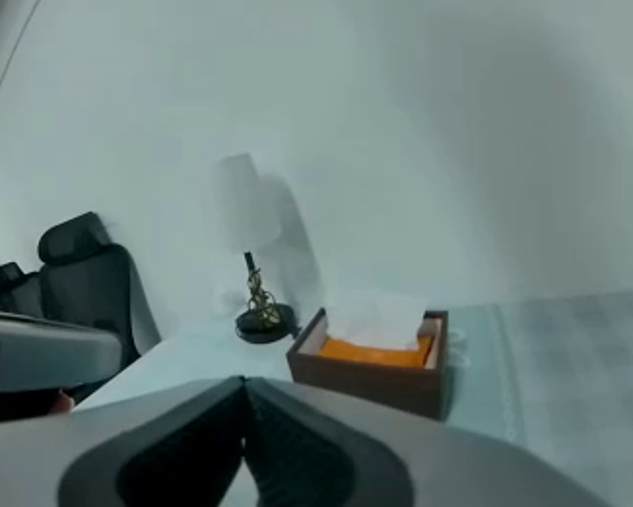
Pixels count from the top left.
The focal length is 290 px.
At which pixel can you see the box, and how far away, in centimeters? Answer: (367, 373), 35.8 centimeters
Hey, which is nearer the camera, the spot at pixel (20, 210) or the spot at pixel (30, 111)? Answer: The spot at pixel (30, 111)
